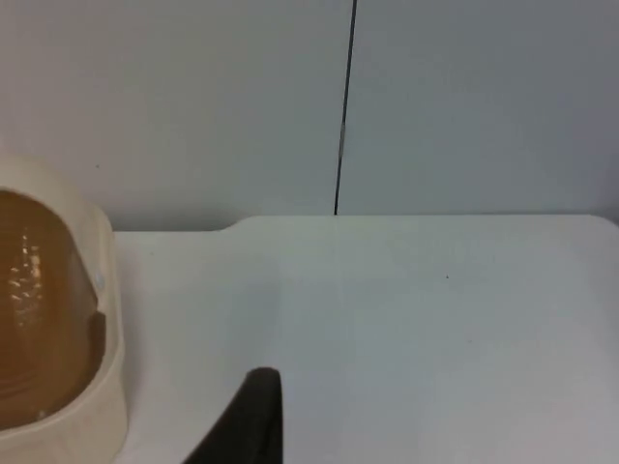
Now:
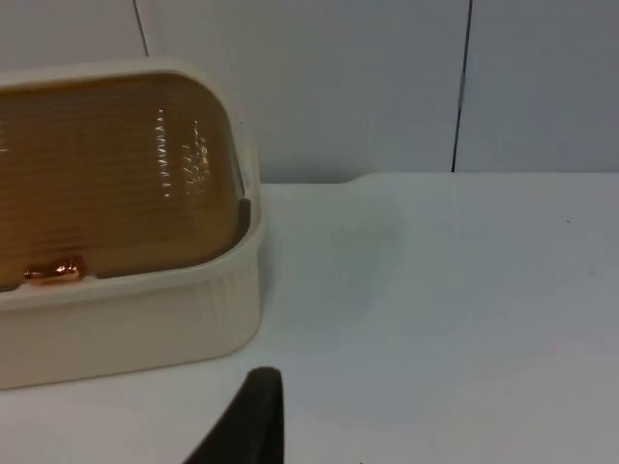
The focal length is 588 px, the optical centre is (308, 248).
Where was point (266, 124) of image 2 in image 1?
[128, 169]
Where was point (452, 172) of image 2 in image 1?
[334, 215]
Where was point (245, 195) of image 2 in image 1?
[98, 306]
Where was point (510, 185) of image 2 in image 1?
[391, 229]
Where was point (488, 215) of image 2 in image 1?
[371, 268]
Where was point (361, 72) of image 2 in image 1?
[233, 118]
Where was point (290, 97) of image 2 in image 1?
[154, 142]
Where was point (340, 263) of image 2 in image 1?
[219, 339]
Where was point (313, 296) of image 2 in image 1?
[190, 386]
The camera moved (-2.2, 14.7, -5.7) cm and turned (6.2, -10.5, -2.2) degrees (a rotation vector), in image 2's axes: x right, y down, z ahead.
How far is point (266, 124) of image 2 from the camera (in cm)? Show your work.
Match in image 1: (128, 169)
Lens distortion: small
With the camera's turn undone = (128, 169) rotated by (-6.2, 10.5, 2.2) degrees = (244, 230)
Disparity in y = 230 - 124 = 106 px
Pixels from centre = 230 - 248 = -18 px
Depth = (focal length * move down - pixels from centre * move ahead) / disparity = (588 * 14.7 - (-18) * (-5.7)) / 106 = (8643.6 - 102.6) / 106 = 8541 / 106 = 80.6 cm
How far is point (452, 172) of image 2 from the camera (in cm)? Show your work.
Match in image 1: (334, 215)
Lens distortion: small
With the camera's turn undone = (334, 215) rotated by (-6.2, 10.5, 2.2) degrees = (444, 282)
Disparity in y = 282 - 172 = 110 px
Pixels from centre = 282 - 248 = 34 px
Depth = (focal length * move down - pixels from centre * move ahead) / disparity = (588 * 14.7 - 34 * (-5.7)) / 110 = (8643.6 - (-193.8)) / 110 = 8837.4 / 110 = 80.3 cm
